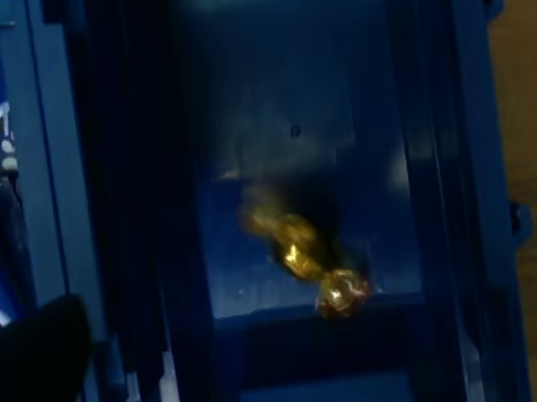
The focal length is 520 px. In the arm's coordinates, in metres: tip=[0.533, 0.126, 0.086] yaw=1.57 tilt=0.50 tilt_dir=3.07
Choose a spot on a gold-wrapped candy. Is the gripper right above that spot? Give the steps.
Gold-wrapped candy: at (310, 255)
Where the gripper would land: (326, 220)
Gap right in the picture ≈ -0.005 m
Gap up in the picture ≈ -0.010 m
Picture right, in the arm's axes = (cos(yaw), sin(yaw)) = (cos(1.57), sin(1.57)) = (0.001, 1.000)
Picture up, in the arm's axes = (-sin(yaw), cos(yaw)) = (-1.000, 0.001)
Move = gap right × picture right + gap up × picture up = -0.005 × (0.001, 1.000) + (-0.010) × (-1.000, 0.001) = (0.010, -0.005) m
New position = tip + move = (0.533, 0.126) + (0.010, -0.005) = (0.543, 0.121) m
Length of the move = √(0.010² + (-0.005)²) = 0.011 m
Lined up (within 0.02 m)? 0.011 < 0.02, so yes
